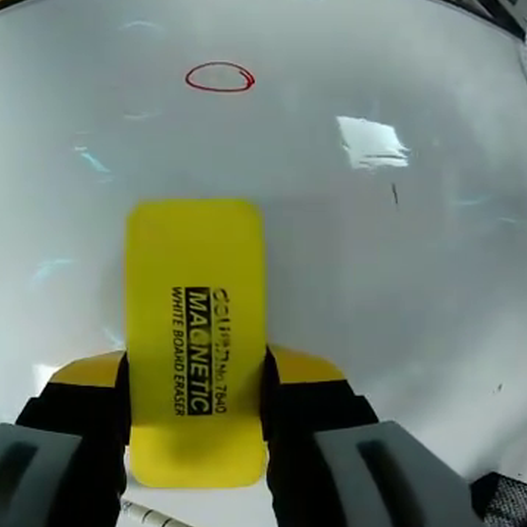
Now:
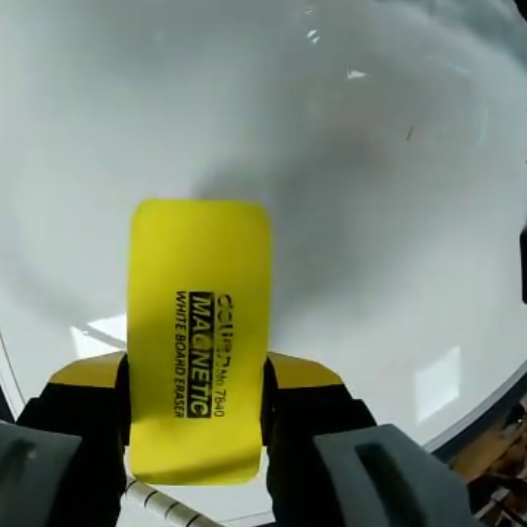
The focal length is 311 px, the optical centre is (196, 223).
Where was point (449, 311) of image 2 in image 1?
out of view
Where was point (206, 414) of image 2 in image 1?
moved
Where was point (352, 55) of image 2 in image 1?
hidden
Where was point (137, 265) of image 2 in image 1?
moved
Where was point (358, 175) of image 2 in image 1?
hidden
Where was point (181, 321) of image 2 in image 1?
moved
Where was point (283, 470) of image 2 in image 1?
on the gripper
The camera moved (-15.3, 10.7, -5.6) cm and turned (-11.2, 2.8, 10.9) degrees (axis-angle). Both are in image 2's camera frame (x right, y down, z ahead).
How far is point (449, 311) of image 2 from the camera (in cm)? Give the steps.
Match in image 1: out of view, so can't triangulate
Depth by eye: about 17.0 cm
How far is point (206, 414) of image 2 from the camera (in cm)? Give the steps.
Match in image 1: it moved, so can't triangulate
Depth by eye: about 8.7 cm
